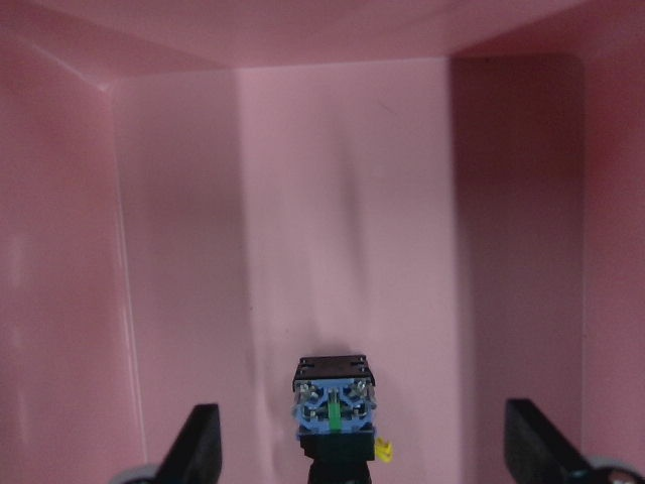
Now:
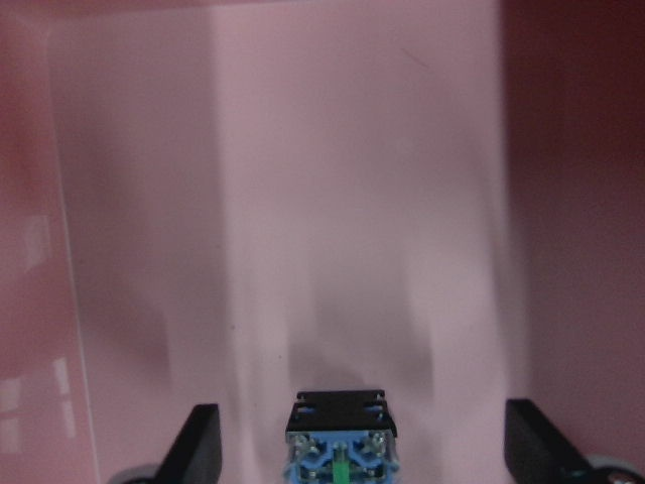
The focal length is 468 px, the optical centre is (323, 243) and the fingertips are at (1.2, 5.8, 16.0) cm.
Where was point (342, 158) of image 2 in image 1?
[332, 181]
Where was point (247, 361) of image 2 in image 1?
[262, 334]
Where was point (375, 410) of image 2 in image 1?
[359, 367]
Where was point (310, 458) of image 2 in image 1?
[311, 400]
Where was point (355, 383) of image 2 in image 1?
[343, 351]
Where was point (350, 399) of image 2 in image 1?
[340, 360]
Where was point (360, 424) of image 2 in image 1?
[347, 374]
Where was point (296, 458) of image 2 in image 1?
[301, 401]
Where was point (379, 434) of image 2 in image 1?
[362, 381]
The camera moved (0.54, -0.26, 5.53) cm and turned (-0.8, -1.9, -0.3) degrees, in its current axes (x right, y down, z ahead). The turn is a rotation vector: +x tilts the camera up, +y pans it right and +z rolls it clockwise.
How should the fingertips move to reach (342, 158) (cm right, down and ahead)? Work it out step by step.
Same point in image 1: (332, 181)
Lens distortion: small
Without the rotation = (332, 181) rotated by (0.8, 1.9, 0.3) degrees = (348, 174)
Parallax in y = 174 - 158 = 16 px
Pixels from centre = 174 - 243 = -69 px
Depth = (focal length × move down - pixels from centre × move ahead) / parallax = (468 × (-0.26) - (-69) × 5.53) / 16 = (-121.68 - (-381.57)) / 16 = 259.89 / 16 = 16.2 cm
Right of the camera = (x - centre x) × depth / focal length = (342 - 323) × 16.2 / 468 = 0.7 cm
Down from the camera = (y - centre y) × depth / focal length = (158 - 243) × 16.2 / 468 = -2.9 cm
Offset = (right, down, depth) - fingertips = (0.7, -2.9, 16.2) - (1.2, 5.8, 16.0) = (-0.5, -8.7, 0.2) cm
If I closed now, would that point be between the fingertips? no
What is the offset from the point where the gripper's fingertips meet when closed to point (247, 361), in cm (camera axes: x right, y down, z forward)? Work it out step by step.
Same point in image 1: (262, 334)
Lens distortion: small
Without the rotation = (262, 334) rotated by (0.8, 1.9, 0.3) degrees = (277, 327)
Parallax in y = 327 - 361 = -34 px
Pixels from centre = 327 - 243 = 84 px
Depth = (focal length × move down - pixels from centre × move ahead) / parallax = (468 × (-0.26) - 84 × 5.53) / (-34) = (-121.68 - 464.52) / (-34) = -586.2 / (-34) = 17.2 cm
Right of the camera = (x - centre x) × depth / focal length = (247 - 323) × 17.2 / 468 = -2.8 cm
Down from the camera = (y - centre y) × depth / focal length = (361 - 243) × 17.2 / 468 = 4.3 cm
Offset = (right, down, depth) - fingertips = (-2.8, 4.3, 17.2) - (1.2, 5.8, 16.0) = (-4.0, -1.5, 1.2) cm
If I closed now, would that point be between the fingertips? maybe
